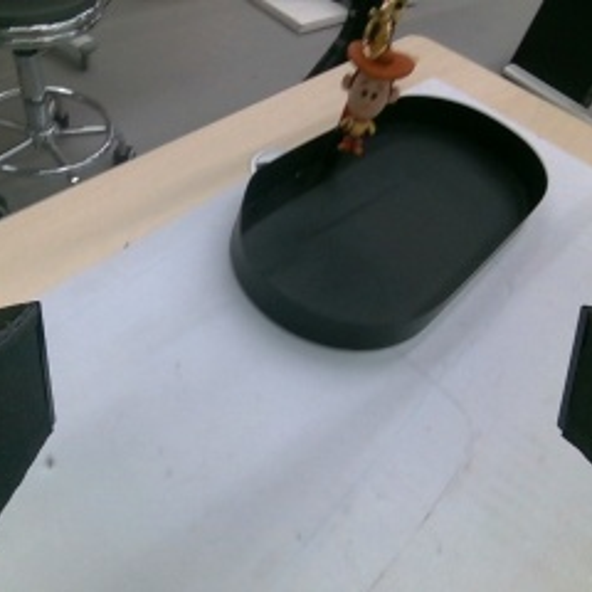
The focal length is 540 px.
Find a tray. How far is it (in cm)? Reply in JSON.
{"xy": [346, 331], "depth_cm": 31.3}
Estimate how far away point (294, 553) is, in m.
0.253
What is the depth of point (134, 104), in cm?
154.7
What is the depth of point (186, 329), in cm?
32.2
